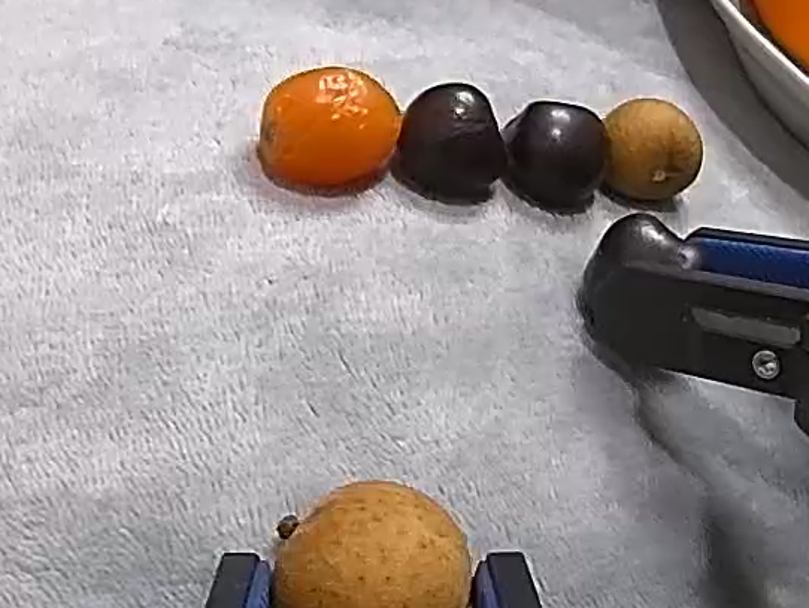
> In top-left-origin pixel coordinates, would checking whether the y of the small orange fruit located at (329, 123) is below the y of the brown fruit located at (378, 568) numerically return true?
Yes
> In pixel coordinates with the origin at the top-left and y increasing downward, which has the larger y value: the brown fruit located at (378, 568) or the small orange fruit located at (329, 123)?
The brown fruit
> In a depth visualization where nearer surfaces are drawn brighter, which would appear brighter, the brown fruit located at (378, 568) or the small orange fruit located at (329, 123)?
The brown fruit
